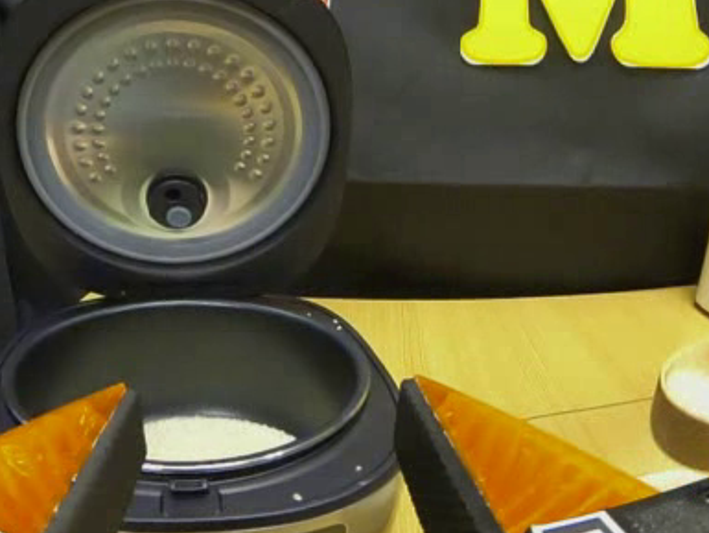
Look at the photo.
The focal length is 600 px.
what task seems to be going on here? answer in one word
cooking
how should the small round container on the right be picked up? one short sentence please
grip it gently by its sides and keep it upright so nothing spills.
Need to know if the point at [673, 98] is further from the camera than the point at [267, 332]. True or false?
true
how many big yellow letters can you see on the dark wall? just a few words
just one
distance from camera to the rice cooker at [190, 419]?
15.4 inches
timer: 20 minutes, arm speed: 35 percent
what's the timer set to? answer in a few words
20 minutes
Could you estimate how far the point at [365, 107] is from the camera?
27.3 inches
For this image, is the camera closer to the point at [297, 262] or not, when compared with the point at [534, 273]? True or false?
true
